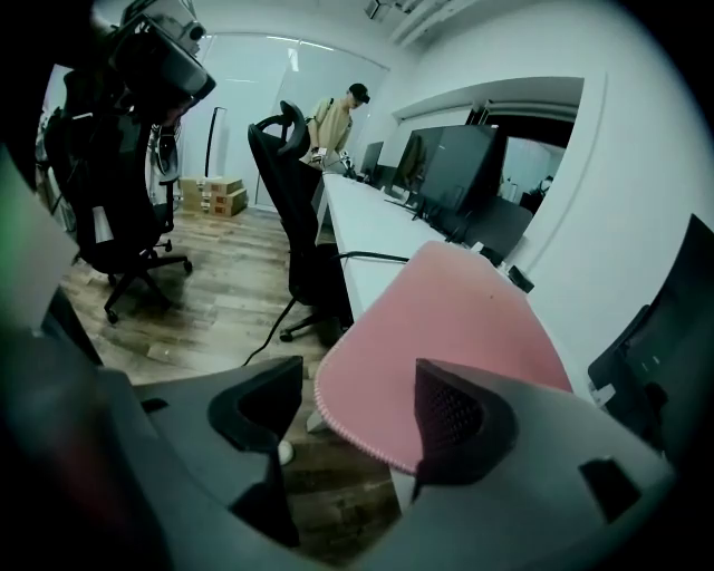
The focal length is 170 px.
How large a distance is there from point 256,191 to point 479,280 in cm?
256.5

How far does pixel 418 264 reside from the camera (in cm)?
26.0

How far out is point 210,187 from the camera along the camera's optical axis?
1.387 metres

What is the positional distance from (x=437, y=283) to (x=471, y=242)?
0.557 m

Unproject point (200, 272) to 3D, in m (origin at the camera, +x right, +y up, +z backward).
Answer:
(-1.086, 0.053, -0.932)

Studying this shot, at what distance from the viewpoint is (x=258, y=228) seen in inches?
65.38

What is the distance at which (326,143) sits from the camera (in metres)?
1.293

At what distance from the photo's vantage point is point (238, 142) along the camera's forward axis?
1.479 metres

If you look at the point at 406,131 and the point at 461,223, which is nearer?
the point at 461,223

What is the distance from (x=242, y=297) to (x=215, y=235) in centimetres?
88.5

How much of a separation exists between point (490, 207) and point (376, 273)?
0.672 meters

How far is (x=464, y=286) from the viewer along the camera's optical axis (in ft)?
0.873

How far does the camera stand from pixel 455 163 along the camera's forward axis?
0.525 meters

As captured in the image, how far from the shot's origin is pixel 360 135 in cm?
178.9

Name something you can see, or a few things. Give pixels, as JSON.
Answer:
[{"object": "person", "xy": [334, 117]}]

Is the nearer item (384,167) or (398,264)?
(398,264)

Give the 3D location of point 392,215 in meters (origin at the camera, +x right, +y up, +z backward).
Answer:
(0.130, 0.229, -0.567)

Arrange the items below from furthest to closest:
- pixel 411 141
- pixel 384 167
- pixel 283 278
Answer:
pixel 384 167 > pixel 283 278 > pixel 411 141
